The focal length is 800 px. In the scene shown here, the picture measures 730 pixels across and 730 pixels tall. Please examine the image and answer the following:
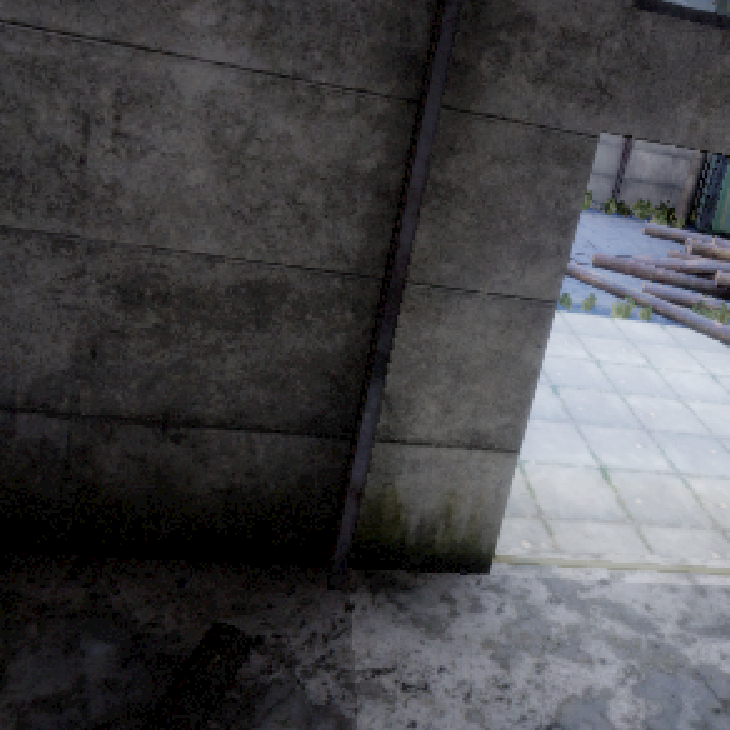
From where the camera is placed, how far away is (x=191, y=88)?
5.26m

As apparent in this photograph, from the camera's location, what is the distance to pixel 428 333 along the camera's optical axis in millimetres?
6169

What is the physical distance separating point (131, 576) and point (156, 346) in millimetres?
1791

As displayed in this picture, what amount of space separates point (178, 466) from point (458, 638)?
2483 mm

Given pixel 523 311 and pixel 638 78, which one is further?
pixel 523 311

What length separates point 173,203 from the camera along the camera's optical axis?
561 cm

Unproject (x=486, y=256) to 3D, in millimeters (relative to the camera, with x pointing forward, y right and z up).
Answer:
(5913, 929, 839)

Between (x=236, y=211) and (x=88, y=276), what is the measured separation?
109 centimetres

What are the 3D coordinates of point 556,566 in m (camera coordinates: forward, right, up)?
(7.44, 1.76, -1.73)

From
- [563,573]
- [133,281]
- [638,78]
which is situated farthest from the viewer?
[563,573]

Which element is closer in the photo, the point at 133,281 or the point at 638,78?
the point at 638,78

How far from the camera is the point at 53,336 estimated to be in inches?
236

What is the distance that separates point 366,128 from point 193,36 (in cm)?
127

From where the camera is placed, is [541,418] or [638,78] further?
[541,418]

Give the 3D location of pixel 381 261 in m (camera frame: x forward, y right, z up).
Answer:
(5.88, 0.14, 0.79)

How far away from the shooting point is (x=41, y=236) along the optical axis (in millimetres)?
5664

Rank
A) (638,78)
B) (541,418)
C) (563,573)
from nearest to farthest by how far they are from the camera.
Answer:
1. (638,78)
2. (563,573)
3. (541,418)

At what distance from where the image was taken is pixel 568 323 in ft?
43.7

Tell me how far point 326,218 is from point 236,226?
62 cm

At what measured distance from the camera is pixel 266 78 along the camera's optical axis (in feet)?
17.2

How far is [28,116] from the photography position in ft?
17.4

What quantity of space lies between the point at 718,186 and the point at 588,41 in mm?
17202

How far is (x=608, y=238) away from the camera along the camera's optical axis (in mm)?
19325
